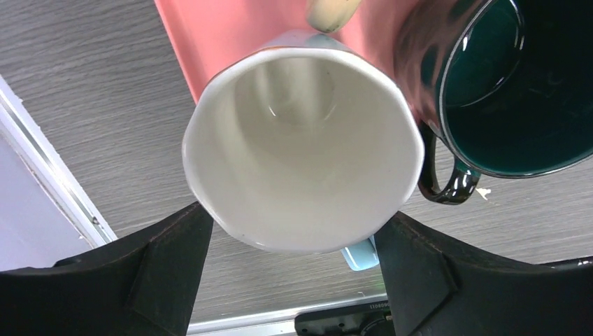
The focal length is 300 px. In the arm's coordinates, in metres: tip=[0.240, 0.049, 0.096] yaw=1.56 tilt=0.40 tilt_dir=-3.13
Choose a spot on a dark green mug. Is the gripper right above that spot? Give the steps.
Dark green mug: pixel (493, 59)
Spot straight below the gripper: (293, 140)
Error right in the image ≈ 0.124 m
Error up in the image ≈ 0.059 m
Image right, in the arm's axes = (cos(yaw), sin(yaw)) = (cos(1.56), sin(1.56)) = (0.011, 1.000)
Image up, in the arm's axes = (-sin(yaw), cos(yaw)) = (-1.000, 0.011)
Move = error right * image right + error up * image up = 0.124 * (0.011, 1.000) + 0.059 * (-1.000, 0.011) = (-0.058, 0.125) m
Target = tip + move = (0.240, 0.049) + (-0.058, 0.125) = (0.182, 0.174) m
Length of the move = sqrt((-0.058)^2 + 0.125^2) = 0.138 m
Lined up (within 0.02 m)? 0.138 >= 0.02, so no
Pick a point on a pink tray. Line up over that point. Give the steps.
Pink tray: pixel (219, 29)
Spot straight below the gripper: (293, 140)
Error right in the image ≈ -0.047 m
Error up in the image ≈ 0.076 m
Image right, in the arm's axes = (cos(yaw), sin(yaw)) = (cos(1.56), sin(1.56)) = (0.011, 1.000)
Image up, in the arm's axes = (-sin(yaw), cos(yaw)) = (-1.000, 0.011)
Move = error right * image right + error up * image up = -0.047 * (0.011, 1.000) + 0.076 * (-1.000, 0.011) = (-0.077, -0.046) m
Target = tip + move = (0.240, 0.049) + (-0.077, -0.046) = (0.163, 0.003) m
Length of the move = sqrt((-0.077)^2 + (-0.046)^2) = 0.090 m
Lined up before moving (within 0.02 m)? 0.090 >= 0.02, so no
